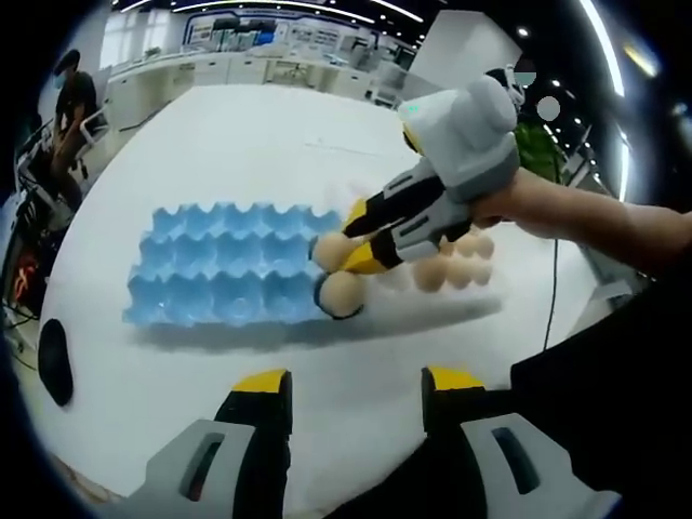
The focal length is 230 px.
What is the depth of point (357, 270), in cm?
21.0
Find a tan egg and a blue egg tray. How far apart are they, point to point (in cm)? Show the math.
Tan egg: pixel (342, 291), depth ≈ 20.2 cm
Blue egg tray: pixel (231, 265), depth ≈ 19.9 cm
Gap across the image ≈ 10.9 cm
Depth gap = 20.2 - 19.9 = 0.3 cm
Distance = sqrt(gap across the image^2 + depth gap^2) = sqrt(10.9^2 + 0.3^2) = 10.9 cm
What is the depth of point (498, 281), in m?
0.33
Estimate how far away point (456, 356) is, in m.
0.25
